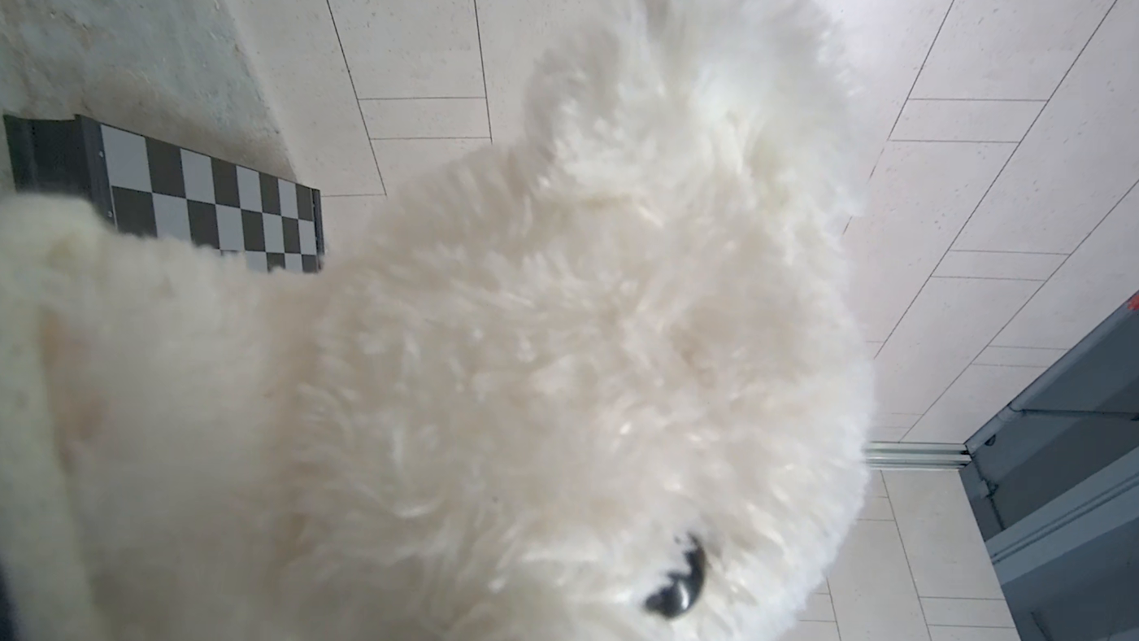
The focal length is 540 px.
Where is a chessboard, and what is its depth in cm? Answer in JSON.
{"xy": [171, 193], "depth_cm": 32.5}
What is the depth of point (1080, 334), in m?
0.696
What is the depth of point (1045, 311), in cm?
67.0
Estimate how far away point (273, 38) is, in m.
0.469
